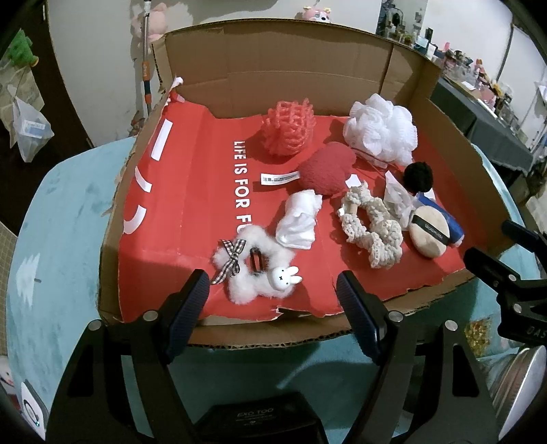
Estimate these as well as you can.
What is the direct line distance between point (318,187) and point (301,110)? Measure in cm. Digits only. 7.7
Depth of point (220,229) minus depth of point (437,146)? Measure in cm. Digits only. -4.6
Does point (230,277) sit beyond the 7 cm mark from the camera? yes
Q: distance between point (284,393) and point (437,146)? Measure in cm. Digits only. 33.7
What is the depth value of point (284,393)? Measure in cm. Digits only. 11.0
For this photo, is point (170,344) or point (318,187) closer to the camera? point (170,344)
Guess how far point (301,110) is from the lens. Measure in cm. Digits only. 17.9
